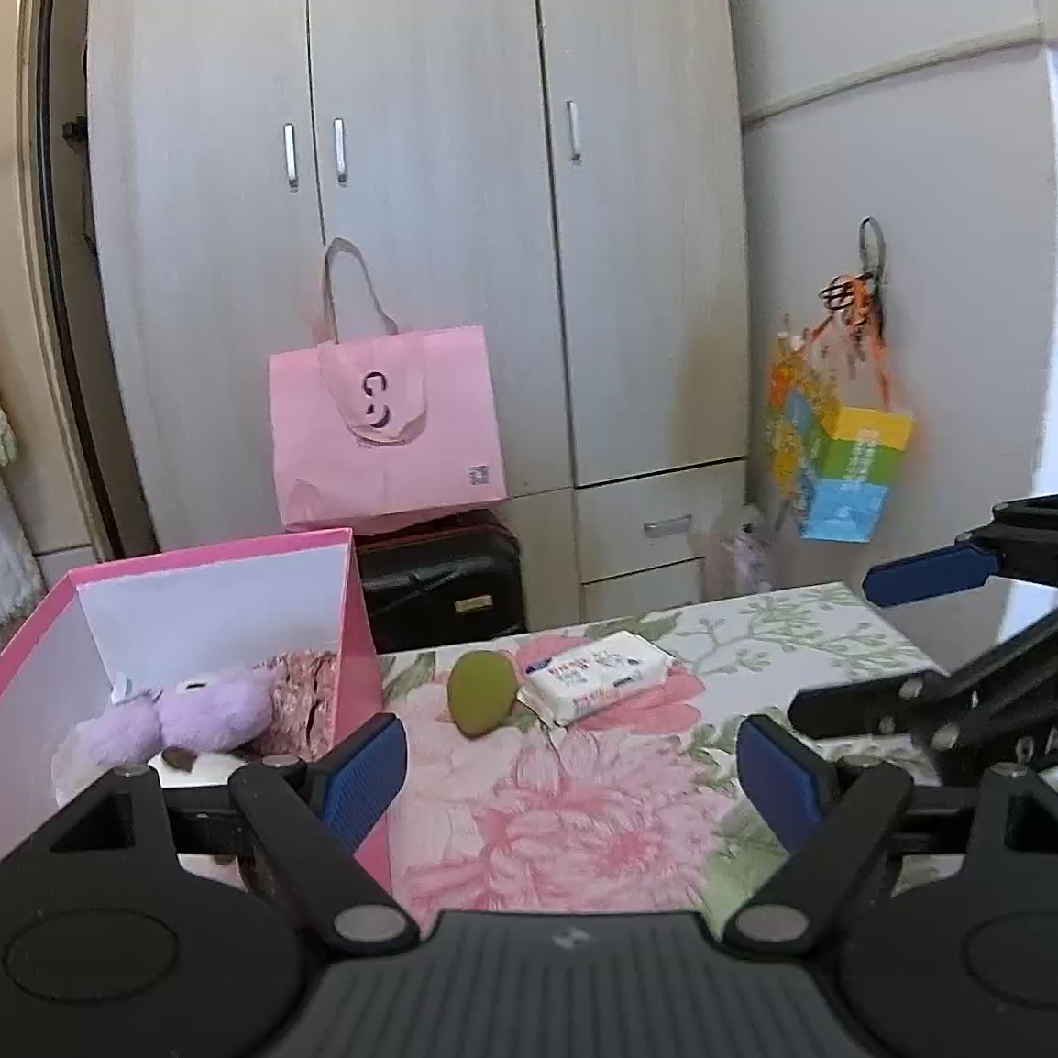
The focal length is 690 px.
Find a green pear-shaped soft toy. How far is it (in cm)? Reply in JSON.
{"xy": [480, 693], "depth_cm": 38.7}
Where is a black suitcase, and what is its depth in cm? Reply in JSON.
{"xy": [440, 587], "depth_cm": 90.2}
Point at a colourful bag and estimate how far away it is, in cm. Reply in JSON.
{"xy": [843, 457], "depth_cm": 79.7}
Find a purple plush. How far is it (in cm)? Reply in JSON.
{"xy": [191, 719], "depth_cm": 27.8}
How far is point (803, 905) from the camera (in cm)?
6.2
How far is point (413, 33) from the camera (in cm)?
76.8
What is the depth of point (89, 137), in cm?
67.2
